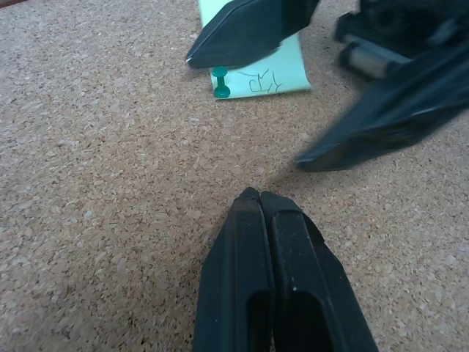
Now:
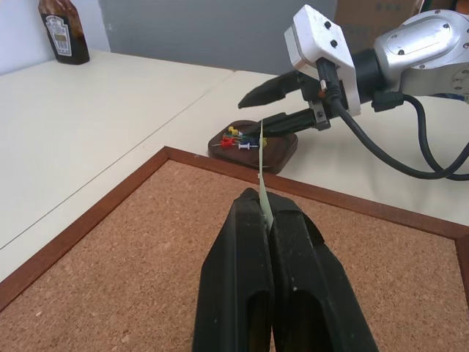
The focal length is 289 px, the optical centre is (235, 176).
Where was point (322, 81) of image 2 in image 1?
out of view
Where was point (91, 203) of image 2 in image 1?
out of view
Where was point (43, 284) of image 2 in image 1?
out of view
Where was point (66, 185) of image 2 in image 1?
out of view
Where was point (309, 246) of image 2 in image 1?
on the gripper
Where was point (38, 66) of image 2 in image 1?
out of view
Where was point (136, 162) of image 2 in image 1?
out of view
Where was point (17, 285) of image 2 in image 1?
out of view
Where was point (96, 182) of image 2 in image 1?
out of view
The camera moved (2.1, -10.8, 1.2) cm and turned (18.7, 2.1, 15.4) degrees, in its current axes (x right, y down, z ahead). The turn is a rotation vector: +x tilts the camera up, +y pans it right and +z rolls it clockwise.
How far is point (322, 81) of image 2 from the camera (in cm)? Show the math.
Same point in image 1: out of view, so can't triangulate
Estimated depth ≈ 20.8 cm
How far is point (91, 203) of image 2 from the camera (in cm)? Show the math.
Same point in image 1: out of view, so can't triangulate
Estimated depth ≈ 26.4 cm
